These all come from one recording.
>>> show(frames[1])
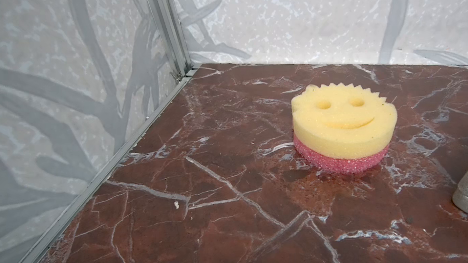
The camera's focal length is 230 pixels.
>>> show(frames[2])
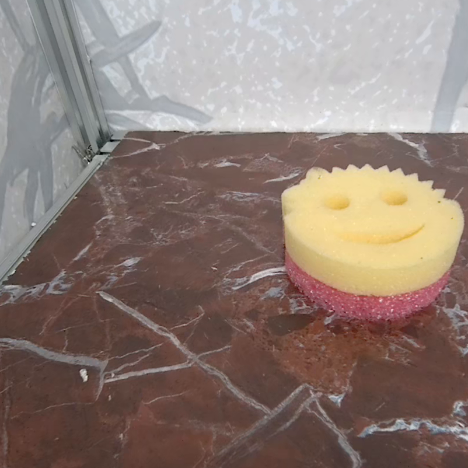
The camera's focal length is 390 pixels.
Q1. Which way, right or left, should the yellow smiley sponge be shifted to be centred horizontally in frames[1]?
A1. left

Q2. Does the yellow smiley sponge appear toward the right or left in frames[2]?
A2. right

